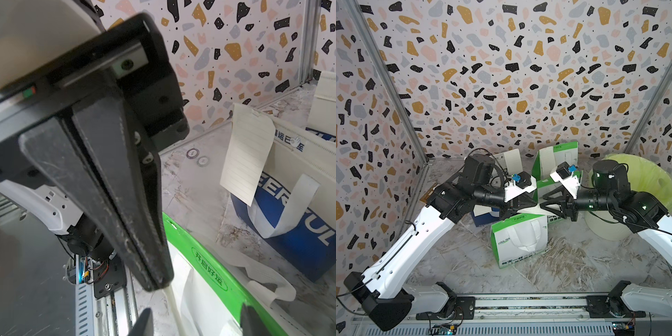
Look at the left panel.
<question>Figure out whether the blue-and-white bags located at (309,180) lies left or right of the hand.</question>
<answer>Right.</answer>
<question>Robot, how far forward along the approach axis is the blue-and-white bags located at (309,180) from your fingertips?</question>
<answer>199 mm.</answer>
